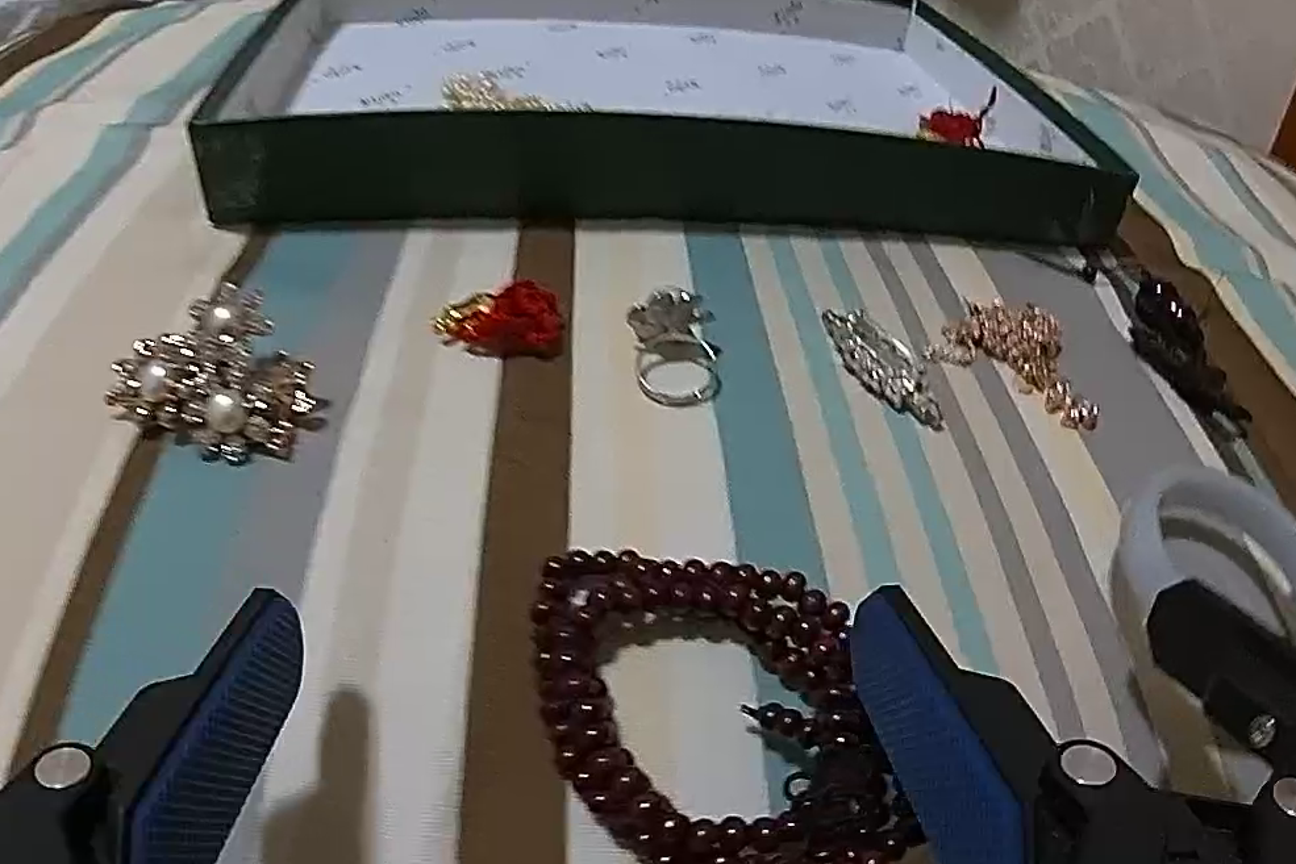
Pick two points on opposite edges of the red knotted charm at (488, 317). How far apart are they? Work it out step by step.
True size ≈ 3.1 cm
Edge pixels: (438, 316), (565, 320)
Size in pixels = √((565 − 438)² + (320 − 316)²) = 127 px
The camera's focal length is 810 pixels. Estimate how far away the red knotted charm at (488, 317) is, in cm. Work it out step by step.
Depth = focal length × true size ÷ size in pixels = 810 × 3.1 ÷ 127 = 19.8 cm
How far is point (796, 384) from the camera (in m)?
0.196
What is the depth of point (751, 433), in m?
0.182
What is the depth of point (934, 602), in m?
0.149
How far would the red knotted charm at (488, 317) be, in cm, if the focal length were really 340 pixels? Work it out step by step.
Depth = focal length × true size ÷ size in pixels = 340 × 3.1 ÷ 127 = 8.3 cm
